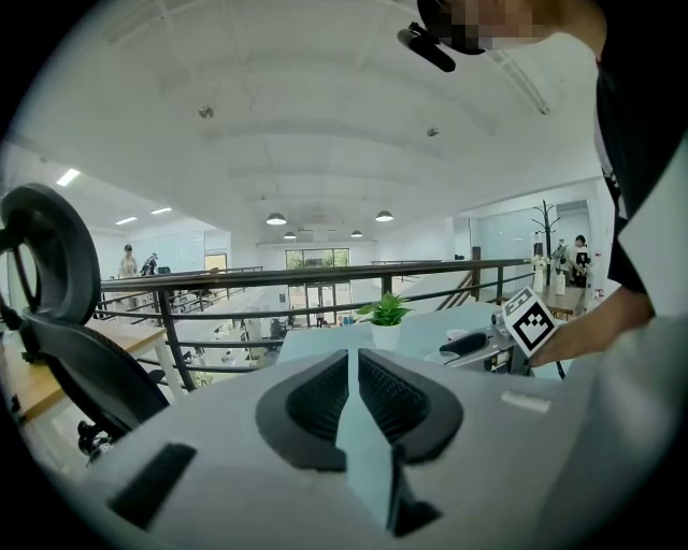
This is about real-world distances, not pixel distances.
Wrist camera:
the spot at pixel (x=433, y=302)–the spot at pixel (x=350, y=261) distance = 422 cm
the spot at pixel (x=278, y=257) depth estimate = 648 cm
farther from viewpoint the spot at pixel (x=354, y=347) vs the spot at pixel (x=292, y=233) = The spot at pixel (x=292, y=233)
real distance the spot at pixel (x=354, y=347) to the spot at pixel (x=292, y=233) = 621 cm
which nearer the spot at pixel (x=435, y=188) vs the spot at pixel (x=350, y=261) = The spot at pixel (x=435, y=188)
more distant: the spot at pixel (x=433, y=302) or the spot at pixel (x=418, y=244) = The spot at pixel (x=418, y=244)
